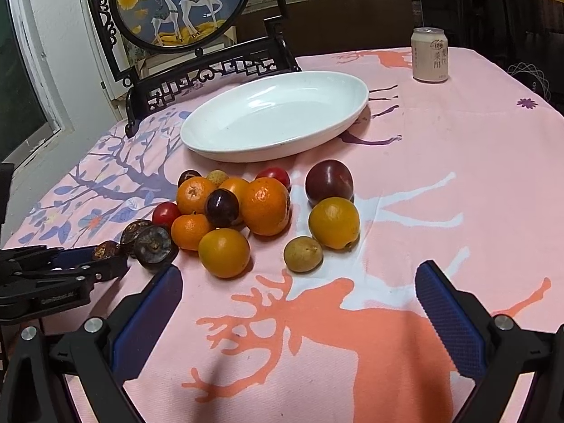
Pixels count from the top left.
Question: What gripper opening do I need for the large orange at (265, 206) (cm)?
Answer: approx. 4 centimeters

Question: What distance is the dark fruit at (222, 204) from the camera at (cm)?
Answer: approx. 20 centimeters

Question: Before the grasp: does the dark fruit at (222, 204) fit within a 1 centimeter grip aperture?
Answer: no

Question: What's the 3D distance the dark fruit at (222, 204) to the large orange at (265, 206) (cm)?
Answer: approx. 3 centimeters

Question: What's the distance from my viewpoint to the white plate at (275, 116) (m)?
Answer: approx. 0.39 meters

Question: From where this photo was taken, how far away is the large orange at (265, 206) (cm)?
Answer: approx. 20 centimeters

